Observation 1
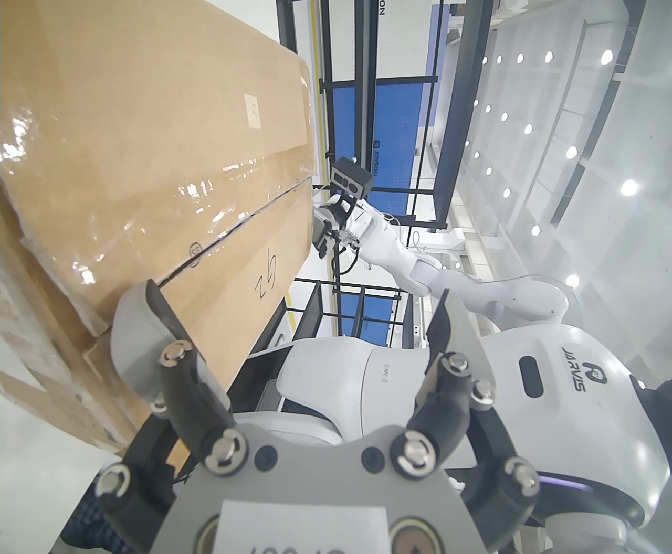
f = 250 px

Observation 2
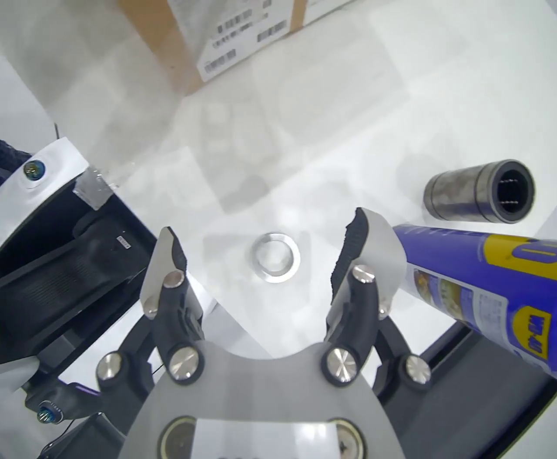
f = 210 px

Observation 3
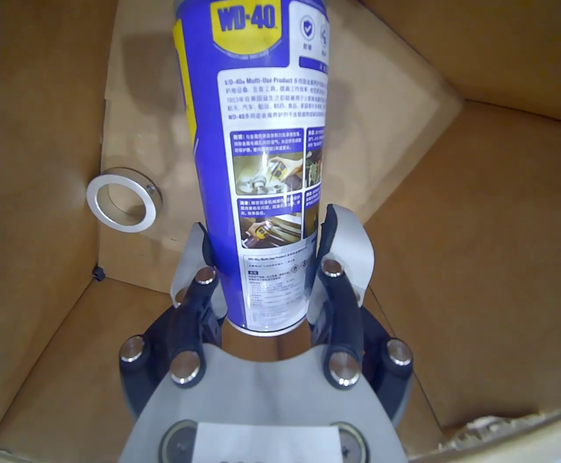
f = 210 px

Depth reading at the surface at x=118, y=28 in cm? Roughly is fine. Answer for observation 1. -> approximately 8 centimetres
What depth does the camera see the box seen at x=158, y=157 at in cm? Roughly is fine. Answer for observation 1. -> approximately 11 centimetres
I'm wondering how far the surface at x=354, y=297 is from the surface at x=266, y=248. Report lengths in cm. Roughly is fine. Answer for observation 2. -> approximately 15 centimetres
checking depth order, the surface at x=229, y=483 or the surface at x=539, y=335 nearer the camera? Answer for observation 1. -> the surface at x=229, y=483
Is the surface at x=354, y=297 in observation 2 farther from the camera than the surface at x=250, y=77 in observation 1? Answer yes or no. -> no
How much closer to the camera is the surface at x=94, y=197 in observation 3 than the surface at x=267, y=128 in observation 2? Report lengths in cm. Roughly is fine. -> 6 centimetres
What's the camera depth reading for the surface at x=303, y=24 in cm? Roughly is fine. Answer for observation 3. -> approximately 6 centimetres
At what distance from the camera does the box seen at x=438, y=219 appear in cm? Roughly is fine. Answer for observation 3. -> approximately 13 centimetres
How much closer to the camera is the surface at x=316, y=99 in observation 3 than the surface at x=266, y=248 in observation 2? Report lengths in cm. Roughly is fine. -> 15 centimetres
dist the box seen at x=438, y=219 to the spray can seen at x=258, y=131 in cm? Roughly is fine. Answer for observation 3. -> approximately 13 centimetres
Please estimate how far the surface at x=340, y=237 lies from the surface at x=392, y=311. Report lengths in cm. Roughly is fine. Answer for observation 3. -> approximately 9 centimetres
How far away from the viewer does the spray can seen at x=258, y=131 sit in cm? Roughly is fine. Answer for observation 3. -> approximately 7 centimetres
